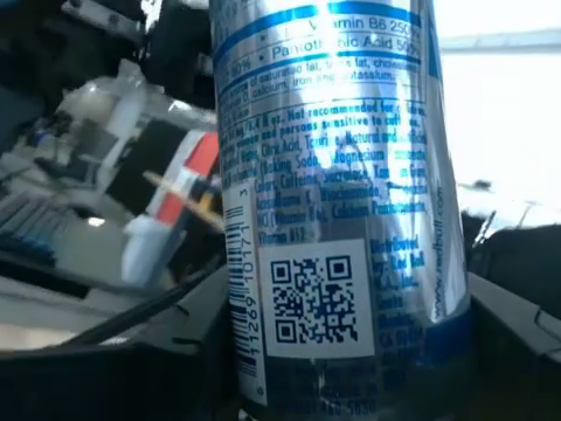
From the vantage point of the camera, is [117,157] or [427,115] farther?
[117,157]

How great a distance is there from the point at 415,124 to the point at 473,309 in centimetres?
4.4

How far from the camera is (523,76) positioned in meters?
2.864

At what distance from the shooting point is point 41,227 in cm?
90.5

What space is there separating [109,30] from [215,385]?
0.224 m

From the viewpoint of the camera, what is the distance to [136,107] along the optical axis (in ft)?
13.545

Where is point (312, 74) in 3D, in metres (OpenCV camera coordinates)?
(0.006, -0.025, 0.069)

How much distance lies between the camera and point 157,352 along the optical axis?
0.059 m

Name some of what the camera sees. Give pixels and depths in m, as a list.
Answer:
- can (331, 199): 0.066 m

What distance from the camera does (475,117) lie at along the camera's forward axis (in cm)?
312.6

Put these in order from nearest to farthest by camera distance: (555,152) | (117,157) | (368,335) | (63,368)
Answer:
(63,368)
(368,335)
(555,152)
(117,157)

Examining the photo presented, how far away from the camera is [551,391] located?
60mm

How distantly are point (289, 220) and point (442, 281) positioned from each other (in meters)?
0.031

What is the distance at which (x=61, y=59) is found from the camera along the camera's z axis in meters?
0.239

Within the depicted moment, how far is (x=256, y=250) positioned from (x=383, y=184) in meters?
0.027

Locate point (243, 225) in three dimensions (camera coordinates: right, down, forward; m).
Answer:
(-0.007, 0.003, 0.075)

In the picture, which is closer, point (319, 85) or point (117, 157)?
point (319, 85)

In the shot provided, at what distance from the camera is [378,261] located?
0.214 feet
